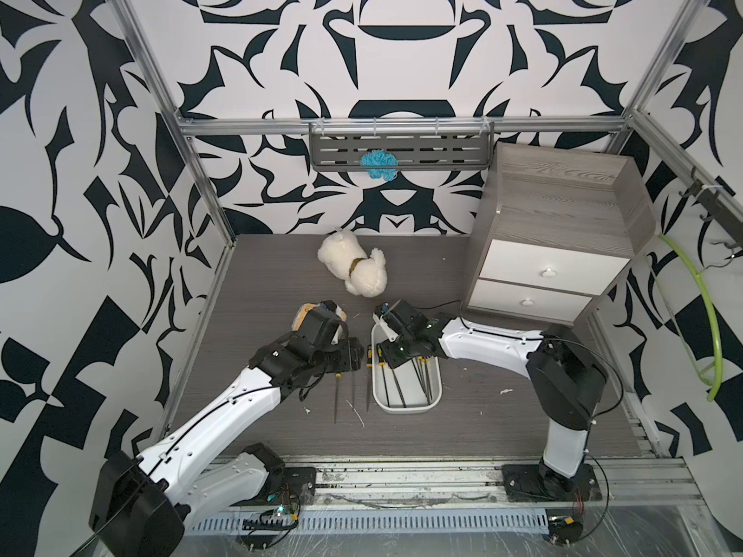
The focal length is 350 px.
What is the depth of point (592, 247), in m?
0.770
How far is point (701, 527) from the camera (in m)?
0.709
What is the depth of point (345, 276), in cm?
104.3
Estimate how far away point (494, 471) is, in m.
0.780
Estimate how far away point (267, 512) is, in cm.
71.7
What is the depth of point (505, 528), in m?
0.711
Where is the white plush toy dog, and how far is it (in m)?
(365, 275), 1.017 m
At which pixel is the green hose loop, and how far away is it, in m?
(720, 349), 0.650 m
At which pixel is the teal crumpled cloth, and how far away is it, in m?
(381, 158), 0.920 m
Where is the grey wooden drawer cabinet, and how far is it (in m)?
(552, 227), 0.811 m
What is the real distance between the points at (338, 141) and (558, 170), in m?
0.592
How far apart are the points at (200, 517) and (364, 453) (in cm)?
37.3
